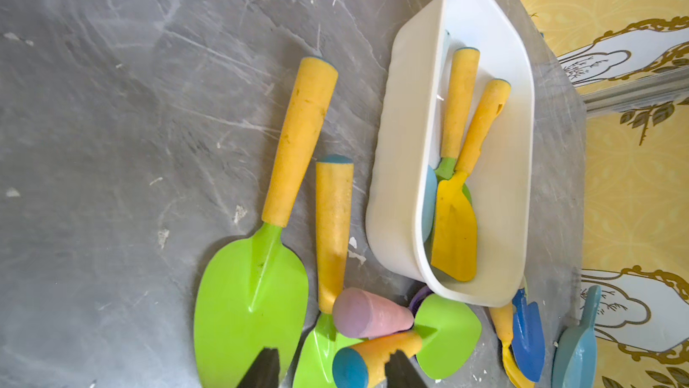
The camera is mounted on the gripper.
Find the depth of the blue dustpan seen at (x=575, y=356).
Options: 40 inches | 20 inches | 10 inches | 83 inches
20 inches
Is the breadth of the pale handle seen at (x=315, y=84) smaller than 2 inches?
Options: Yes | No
Yes
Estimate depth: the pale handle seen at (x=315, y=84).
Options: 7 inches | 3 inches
7 inches
